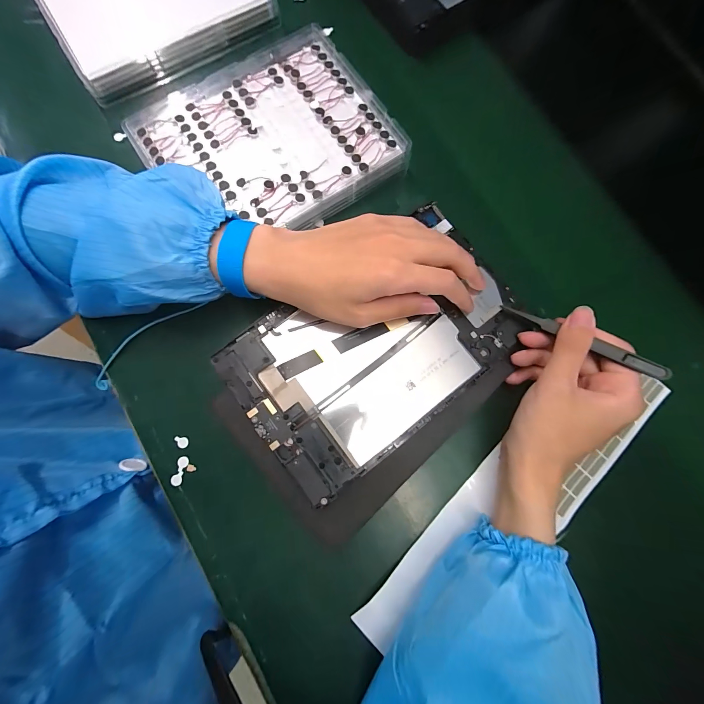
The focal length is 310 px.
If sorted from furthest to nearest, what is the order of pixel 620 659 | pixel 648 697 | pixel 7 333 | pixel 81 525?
pixel 620 659, pixel 648 697, pixel 7 333, pixel 81 525

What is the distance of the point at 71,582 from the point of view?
0.592 ft

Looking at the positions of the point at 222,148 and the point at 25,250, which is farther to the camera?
the point at 222,148

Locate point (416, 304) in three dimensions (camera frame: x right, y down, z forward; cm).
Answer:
(5.0, -3.6, 24.0)

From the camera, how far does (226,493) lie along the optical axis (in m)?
0.262

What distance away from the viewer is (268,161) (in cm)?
28.9

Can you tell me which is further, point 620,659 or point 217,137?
point 620,659

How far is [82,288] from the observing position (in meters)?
0.235

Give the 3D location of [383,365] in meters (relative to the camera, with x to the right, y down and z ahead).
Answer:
(0.026, 0.011, 0.260)

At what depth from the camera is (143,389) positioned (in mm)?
274

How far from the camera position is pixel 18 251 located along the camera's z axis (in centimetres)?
22.4

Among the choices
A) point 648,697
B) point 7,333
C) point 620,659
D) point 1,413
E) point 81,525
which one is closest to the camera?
point 81,525

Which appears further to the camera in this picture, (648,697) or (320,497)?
(648,697)

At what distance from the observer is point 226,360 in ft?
0.841

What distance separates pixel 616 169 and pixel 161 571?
0.749m

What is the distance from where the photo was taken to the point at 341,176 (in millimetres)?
288

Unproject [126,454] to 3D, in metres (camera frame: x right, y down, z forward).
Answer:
(-0.198, 0.090, 0.273)

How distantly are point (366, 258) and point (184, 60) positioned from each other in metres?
0.323

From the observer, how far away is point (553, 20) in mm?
417

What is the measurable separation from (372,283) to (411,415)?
0.112 metres

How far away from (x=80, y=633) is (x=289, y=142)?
1.246 feet

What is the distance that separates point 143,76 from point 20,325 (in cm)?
27.5

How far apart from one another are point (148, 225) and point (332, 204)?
15.1 cm
